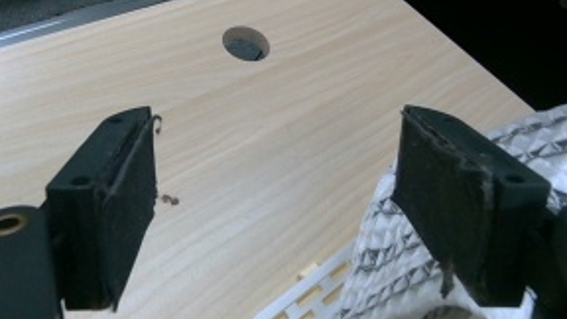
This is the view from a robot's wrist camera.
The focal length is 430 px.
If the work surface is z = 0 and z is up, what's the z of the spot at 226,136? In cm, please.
0.0
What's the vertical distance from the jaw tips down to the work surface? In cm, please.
20.1
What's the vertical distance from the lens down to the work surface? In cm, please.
28.9
